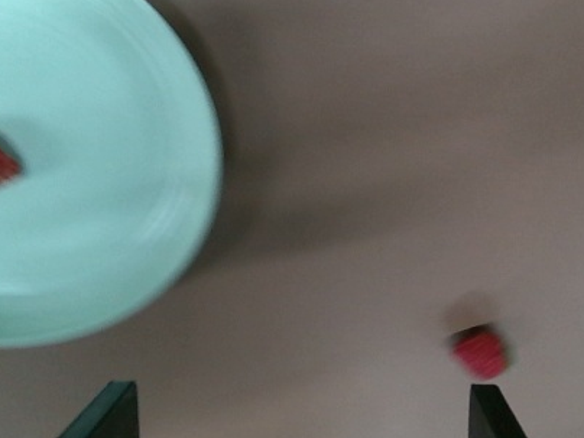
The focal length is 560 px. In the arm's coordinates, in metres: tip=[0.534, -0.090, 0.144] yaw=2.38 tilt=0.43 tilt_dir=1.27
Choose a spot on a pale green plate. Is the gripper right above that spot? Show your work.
Pale green plate: at (93, 46)
Going straight down, the gripper lands at: (263, 175)
Gap right in the picture ≈ -0.069 m
Gap up in the picture ≈ 0.074 m
Picture right, in the arm's axes = (cos(yaw), sin(yaw)) = (cos(2.38), sin(2.38)) = (-0.724, 0.690)
Picture up, in the arm's axes = (-sin(yaw), cos(yaw)) = (-0.690, -0.724)
Move = gap right × picture right + gap up × picture up = -0.069 × (-0.724, 0.690) + 0.074 × (-0.690, -0.724) = (-0.001, -0.101) m
Goal = tip + move = (0.534, -0.090) + (-0.001, -0.101) = (0.533, -0.191) m
Distance to move = √((-0.001)² + (-0.101)²) = 0.101 m
Lined up (within 0.02 m)? 0.101 ≥ 0.02, so no
